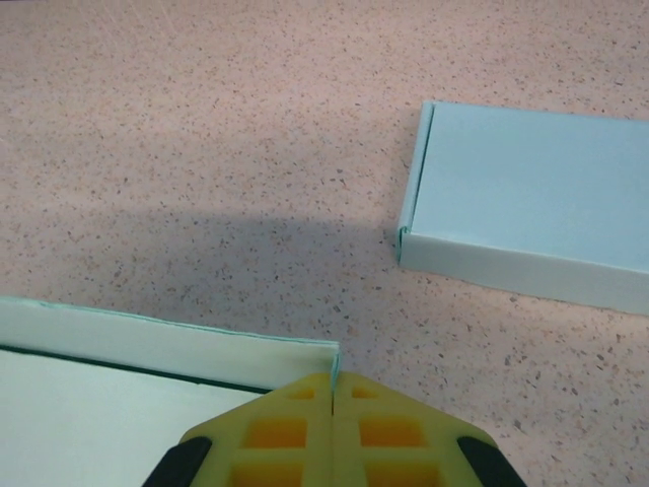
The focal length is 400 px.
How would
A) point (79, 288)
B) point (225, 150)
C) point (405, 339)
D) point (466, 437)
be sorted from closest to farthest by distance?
point (466, 437) < point (405, 339) < point (79, 288) < point (225, 150)

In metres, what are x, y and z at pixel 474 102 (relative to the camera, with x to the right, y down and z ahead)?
(0.115, -0.113, 0.308)

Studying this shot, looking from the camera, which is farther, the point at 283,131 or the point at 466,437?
the point at 283,131

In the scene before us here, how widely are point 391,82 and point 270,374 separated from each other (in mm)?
283

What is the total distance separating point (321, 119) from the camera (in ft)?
1.046

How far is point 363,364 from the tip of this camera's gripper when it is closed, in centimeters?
13.4

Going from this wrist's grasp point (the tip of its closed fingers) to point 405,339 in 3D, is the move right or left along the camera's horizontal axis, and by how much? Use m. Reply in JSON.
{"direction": "right", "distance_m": 0.044}

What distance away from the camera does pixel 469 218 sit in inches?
8.34

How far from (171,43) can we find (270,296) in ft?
0.998

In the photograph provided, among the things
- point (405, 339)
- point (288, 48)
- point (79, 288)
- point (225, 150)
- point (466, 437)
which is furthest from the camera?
point (288, 48)

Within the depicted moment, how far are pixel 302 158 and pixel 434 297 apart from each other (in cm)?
14.3

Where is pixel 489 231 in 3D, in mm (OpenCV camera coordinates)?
(85, -8, 207)

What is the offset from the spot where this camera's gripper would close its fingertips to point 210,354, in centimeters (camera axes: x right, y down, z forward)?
(-3.7, -0.2, 2.9)

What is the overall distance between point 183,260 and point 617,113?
1.074 ft

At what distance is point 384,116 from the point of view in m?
0.312

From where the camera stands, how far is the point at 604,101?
0.292m

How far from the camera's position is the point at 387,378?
217 millimetres

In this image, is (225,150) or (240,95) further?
(240,95)

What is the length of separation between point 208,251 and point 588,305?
9.29 inches

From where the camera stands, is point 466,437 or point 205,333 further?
point 205,333

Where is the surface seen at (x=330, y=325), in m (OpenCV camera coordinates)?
(0.002, 0.046, 0.235)

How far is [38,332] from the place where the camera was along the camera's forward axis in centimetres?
13.8

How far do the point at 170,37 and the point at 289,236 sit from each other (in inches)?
11.07

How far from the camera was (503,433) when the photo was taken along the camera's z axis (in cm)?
19.7

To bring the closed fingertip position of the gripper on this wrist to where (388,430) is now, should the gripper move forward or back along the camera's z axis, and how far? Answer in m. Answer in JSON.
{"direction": "back", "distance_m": 0.021}

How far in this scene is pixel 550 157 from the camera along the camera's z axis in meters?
0.224

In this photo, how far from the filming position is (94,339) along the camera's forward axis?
5.32 inches
